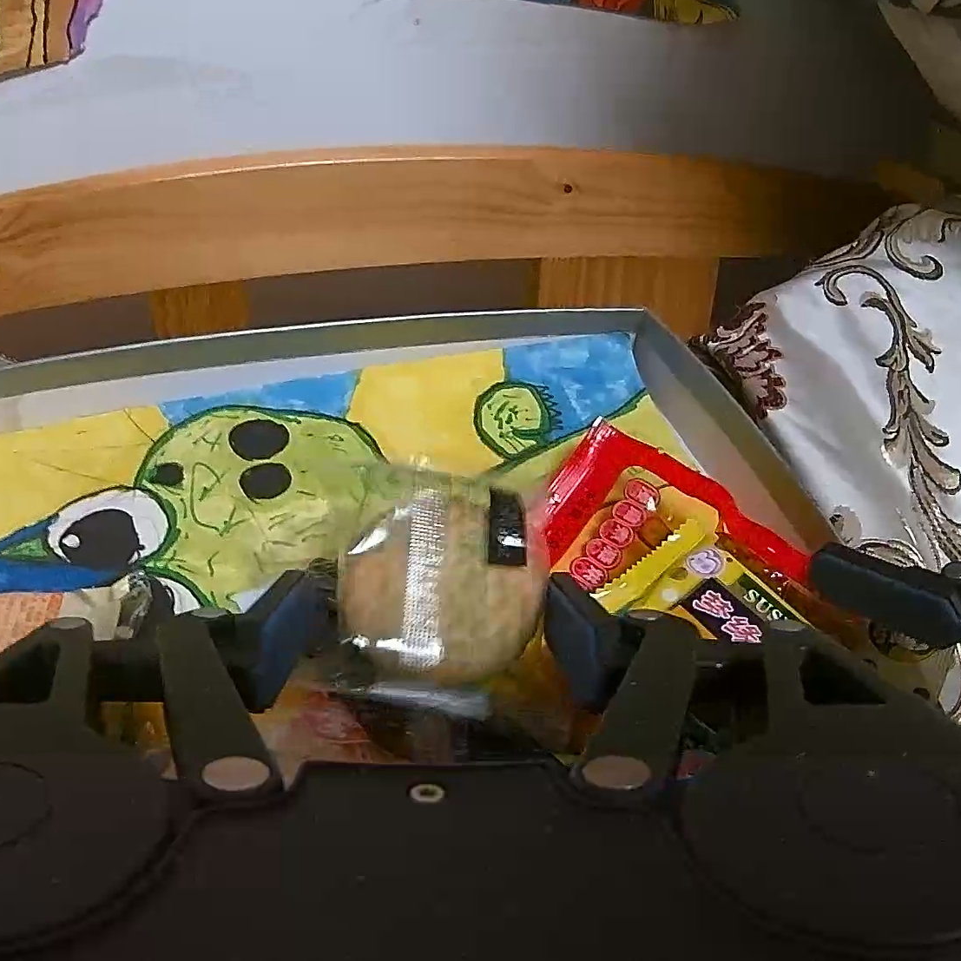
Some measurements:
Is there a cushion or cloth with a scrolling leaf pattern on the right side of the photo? Yes, there is a white one with a scrolling leaf pattern on the right.
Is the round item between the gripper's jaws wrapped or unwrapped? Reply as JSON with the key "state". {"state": "wrapped"}
Does the width of the round cake near x=443, y=597 exceed 20 millimetres? Yes or no? yes
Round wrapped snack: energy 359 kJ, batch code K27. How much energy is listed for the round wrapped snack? The round wrapped snack is listed at 359 kJ.
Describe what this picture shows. A dark gripper holds a round snack in clear wrapping above a shallow box containing colourful packets and a painted picture of a green creature, with a wooden rail behind it.
What depth would a depth sensor at the camera report for the object near x=638, y=519? A rough figure will do. Don't use digits. two hundred twenty-two millimetres
